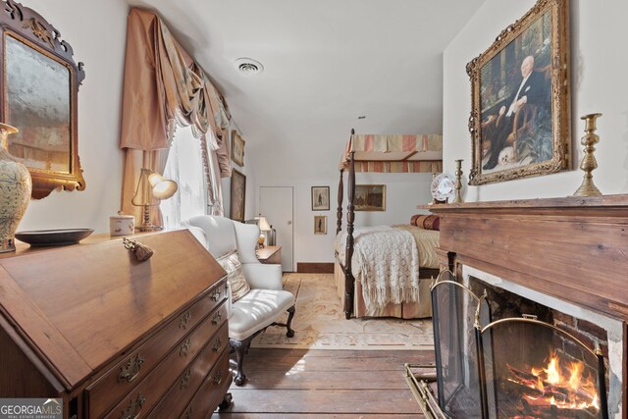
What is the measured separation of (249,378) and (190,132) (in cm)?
220

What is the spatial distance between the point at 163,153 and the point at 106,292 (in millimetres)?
1237

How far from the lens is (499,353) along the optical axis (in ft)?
3.19

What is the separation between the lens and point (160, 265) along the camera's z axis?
3.48 ft

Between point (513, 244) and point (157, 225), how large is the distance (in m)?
1.95

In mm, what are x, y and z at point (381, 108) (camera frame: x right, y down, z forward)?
(902, -1357, 3188)

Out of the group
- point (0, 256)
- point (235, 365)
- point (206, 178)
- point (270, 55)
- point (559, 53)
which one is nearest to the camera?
point (0, 256)

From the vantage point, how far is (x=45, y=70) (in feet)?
3.24

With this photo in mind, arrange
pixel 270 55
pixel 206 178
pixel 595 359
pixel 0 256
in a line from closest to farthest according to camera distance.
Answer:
pixel 0 256 < pixel 595 359 < pixel 270 55 < pixel 206 178

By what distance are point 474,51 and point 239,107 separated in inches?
101

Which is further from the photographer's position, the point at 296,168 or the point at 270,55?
the point at 296,168

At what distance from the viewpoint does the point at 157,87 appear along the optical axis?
1538 millimetres

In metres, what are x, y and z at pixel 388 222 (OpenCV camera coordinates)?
(1.49, 0.26, 4.79)

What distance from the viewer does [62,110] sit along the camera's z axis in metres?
1.06

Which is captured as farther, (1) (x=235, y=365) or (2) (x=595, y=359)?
(1) (x=235, y=365)

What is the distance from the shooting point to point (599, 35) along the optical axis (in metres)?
0.90

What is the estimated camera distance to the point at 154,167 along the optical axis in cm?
157

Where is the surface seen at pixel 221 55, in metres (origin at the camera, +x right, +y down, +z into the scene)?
(-0.82, -1.36, 2.09)

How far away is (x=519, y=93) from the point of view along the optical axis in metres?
1.24

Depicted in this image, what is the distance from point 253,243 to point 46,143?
1.66 metres

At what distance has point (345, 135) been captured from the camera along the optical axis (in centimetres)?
388

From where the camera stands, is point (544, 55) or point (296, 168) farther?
point (296, 168)

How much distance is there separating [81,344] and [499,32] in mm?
2332
